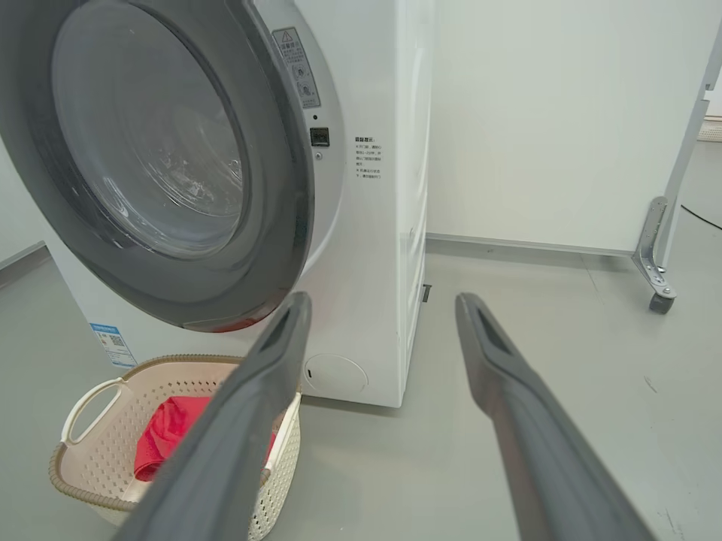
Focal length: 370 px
Question: What is the distance between the camera and the spot at pixel (271, 184) (inches)? Leave out the unit.
Answer: 14.4

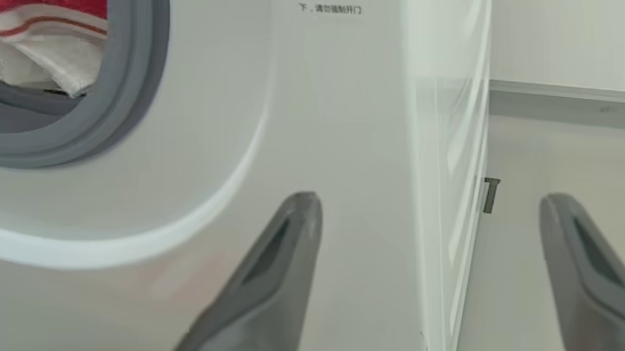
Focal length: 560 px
Question: What is the distance between the camera and the spot at pixel (518, 122) (inches)? Leave out the unit.
Answer: 36.3

